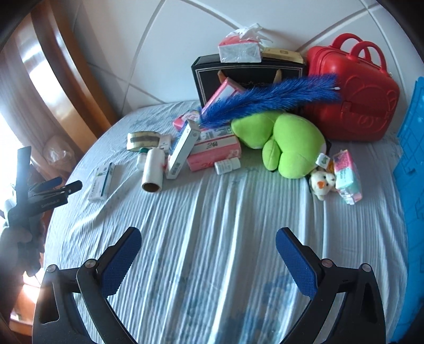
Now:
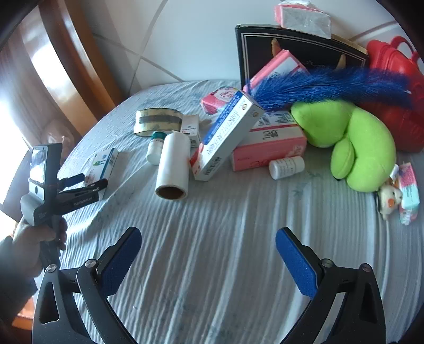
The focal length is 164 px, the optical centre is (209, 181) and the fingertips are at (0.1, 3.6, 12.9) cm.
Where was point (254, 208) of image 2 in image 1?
[203, 194]
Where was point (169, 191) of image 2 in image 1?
[150, 186]
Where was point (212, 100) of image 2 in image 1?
[179, 122]
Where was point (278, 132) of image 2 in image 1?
[217, 142]
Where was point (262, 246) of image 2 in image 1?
[207, 218]
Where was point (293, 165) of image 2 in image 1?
[230, 164]
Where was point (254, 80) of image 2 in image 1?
[206, 105]
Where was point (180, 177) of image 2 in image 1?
[156, 177]
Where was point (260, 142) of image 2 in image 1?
[205, 150]
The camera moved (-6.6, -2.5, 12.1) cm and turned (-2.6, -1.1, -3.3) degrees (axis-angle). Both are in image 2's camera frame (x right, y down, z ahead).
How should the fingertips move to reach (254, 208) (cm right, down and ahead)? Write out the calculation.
Same point in image 1: (203, 194)
Lens distortion: small
With the camera's turn undone = (203, 194) rotated by (2.6, 1.1, 3.3) degrees = (206, 186)
Parallax in x = 206 - 254 = -48 px
Pixels from centre = 206 - 209 = -3 px
Depth = (focal length * move right - pixels from centre * move ahead) / parallax = (164 * (-6.6) - (-3) * 12.1) / (-48) = (-1082.4 - (-36.3)) / (-48) = -1046.1 / (-48) = 21.8 cm
Right of the camera ≈ 6.2 cm
Down from the camera ≈ 3.8 cm
From the fingertips = (right, down, depth) - fingertips = (6.2, 3.8, 21.8) - (0.1, 3.6, 12.9) = (6.1, 0.2, 8.9) cm
Would closing now pinch that exact spot? no
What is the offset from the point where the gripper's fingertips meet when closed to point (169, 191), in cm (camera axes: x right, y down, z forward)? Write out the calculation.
Same point in image 1: (150, 186)
Lens distortion: too large to triangulate
Depth by eye ≈ 23.5 cm
Right of the camera = (x - centre x) * depth / focal length = (169 - 209) * 23.5 / 164 = -5.7 cm
Down from the camera = (y - centre y) * depth / focal length = (191 - 181) * 23.5 / 164 = 1.4 cm
From the fingertips = (right, down, depth) - fingertips = (-5.7, 1.4, 23.5) - (0.1, 3.6, 12.9) = (-5.8, -2.2, 10.6) cm
Would closing now pinch that exact spot? no
